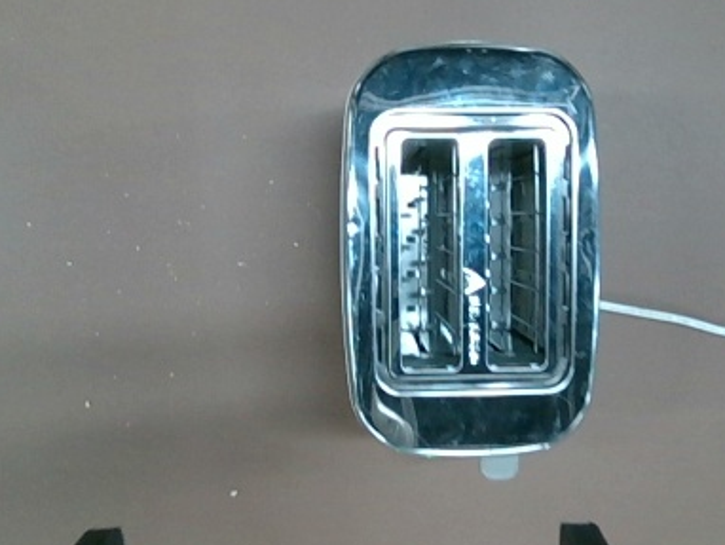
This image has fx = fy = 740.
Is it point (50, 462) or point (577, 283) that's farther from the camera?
point (50, 462)
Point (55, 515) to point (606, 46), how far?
60.7 centimeters
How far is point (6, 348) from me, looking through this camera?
61.8 centimeters
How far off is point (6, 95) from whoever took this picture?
60.6 centimeters
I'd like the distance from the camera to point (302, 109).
60.6 centimeters
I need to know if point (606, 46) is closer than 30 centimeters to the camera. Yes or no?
no
